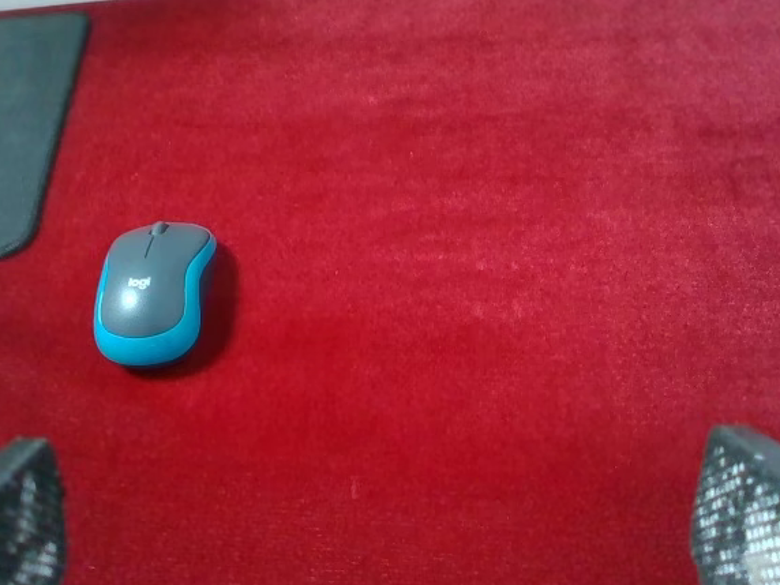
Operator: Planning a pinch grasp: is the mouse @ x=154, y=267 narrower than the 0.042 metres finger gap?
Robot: No.
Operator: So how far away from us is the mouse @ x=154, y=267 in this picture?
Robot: Roughly 0.424 metres.
